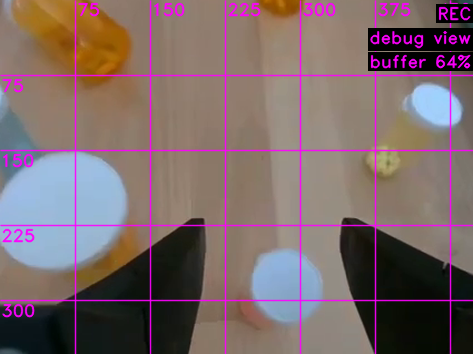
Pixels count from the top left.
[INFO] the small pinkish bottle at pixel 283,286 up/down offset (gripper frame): down: 3 centimeters
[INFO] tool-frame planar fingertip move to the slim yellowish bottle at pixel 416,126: right: 8 centimeters, up: 1 centimeter
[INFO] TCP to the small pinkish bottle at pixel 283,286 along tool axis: 1 centimeter
